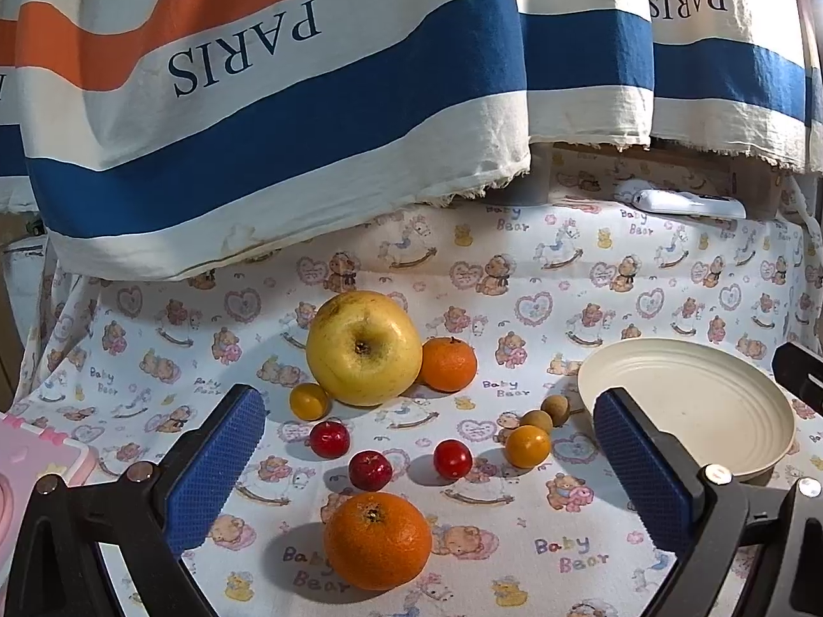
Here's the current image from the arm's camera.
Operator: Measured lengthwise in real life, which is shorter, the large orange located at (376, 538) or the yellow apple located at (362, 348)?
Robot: large orange
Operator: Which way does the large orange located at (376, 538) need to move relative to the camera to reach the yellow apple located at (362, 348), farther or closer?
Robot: farther
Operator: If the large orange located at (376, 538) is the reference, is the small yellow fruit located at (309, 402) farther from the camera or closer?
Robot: farther
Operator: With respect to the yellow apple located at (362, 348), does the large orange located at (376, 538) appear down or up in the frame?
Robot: down
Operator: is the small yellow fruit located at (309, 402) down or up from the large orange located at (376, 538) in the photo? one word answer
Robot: up
